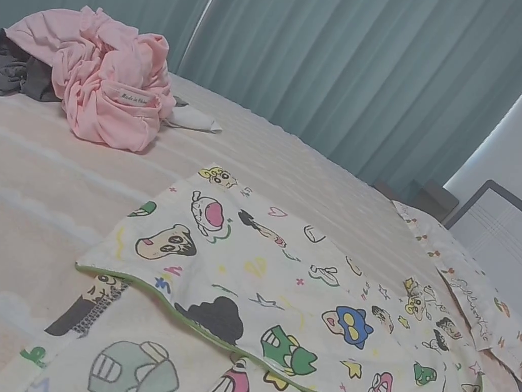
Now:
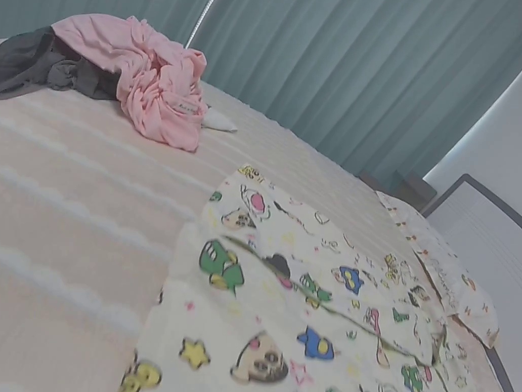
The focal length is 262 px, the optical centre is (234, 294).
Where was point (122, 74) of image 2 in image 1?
[55, 67]
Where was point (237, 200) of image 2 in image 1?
[181, 213]
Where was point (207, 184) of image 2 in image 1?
[141, 193]
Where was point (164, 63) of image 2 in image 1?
[110, 48]
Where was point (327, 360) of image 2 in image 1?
out of view
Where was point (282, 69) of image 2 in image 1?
[287, 72]
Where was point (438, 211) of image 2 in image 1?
[461, 222]
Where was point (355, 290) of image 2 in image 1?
[360, 344]
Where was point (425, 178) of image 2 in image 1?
[446, 186]
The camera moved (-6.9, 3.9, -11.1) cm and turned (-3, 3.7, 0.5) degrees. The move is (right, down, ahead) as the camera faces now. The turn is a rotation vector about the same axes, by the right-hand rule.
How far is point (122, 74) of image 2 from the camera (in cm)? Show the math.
Match in image 1: (55, 67)
Lens distortion: too large to triangulate
Depth by eye ≈ 29.7 cm
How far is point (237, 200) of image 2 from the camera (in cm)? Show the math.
Match in image 1: (181, 213)
Lens distortion: small
With the camera's turn undone = (181, 213) rotated by (3, -3.7, -0.5) degrees = (161, 197)
Disparity in x = 161 - 237 = -76 px
Pixels from centre = 161 - 234 = -73 px
Depth = (focal length * move right - pixels from centre * move ahead) / disparity = (262 * (-6.9) - (-73) * (-11.1)) / (-76) = (-1807.8 - 810.3) / (-76) = -2618.1 / (-76) = 34.4 cm
